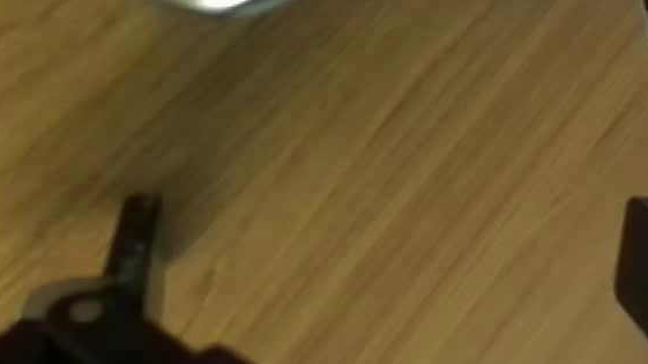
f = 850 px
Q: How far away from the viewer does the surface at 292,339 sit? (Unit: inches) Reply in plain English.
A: That's 7.7in.
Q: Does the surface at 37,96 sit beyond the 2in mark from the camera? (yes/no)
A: yes
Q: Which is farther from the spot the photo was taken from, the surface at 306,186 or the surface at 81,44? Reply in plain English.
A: The surface at 306,186 is further.
